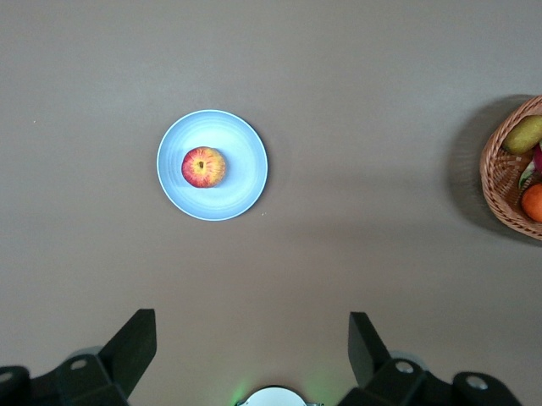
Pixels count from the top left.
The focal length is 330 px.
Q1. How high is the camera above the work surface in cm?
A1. 61.2 centimeters

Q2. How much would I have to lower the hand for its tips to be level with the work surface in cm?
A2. 46.5 centimeters

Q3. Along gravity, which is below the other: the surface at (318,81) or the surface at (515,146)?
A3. the surface at (318,81)

